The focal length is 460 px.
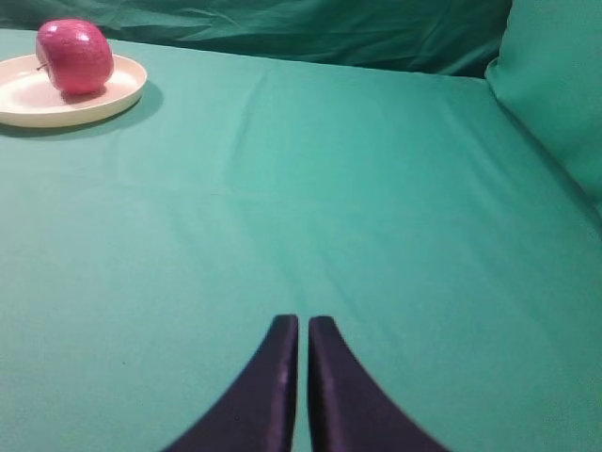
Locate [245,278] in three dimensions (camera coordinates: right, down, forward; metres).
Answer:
(-0.038, 0.041, 0.320)

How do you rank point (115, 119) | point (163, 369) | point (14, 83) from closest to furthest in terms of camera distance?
point (163, 369) < point (115, 119) < point (14, 83)

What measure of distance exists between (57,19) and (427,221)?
0.661m

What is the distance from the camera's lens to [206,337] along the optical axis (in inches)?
11.01

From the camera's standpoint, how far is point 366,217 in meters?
0.382

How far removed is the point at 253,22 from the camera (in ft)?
2.241

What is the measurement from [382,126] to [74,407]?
0.400 metres

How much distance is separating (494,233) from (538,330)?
0.098 metres

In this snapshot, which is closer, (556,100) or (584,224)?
(584,224)

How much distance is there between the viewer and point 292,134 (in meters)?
0.493

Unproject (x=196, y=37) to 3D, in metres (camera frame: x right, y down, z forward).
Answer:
(-0.157, -0.274, 0.707)

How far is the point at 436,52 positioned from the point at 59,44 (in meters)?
0.487

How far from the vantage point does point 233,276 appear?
0.321 metres

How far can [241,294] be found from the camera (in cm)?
30.9

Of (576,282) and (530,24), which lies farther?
(530,24)

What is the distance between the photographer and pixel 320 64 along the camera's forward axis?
66.2 centimetres

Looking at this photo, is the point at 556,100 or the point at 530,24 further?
the point at 530,24

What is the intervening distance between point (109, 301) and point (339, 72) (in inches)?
18.19

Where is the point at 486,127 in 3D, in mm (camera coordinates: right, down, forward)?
(211, -103, 527)

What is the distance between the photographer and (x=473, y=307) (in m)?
0.311

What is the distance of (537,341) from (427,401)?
0.089 m

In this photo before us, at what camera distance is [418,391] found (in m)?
0.259

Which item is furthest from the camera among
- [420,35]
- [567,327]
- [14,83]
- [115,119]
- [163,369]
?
[420,35]
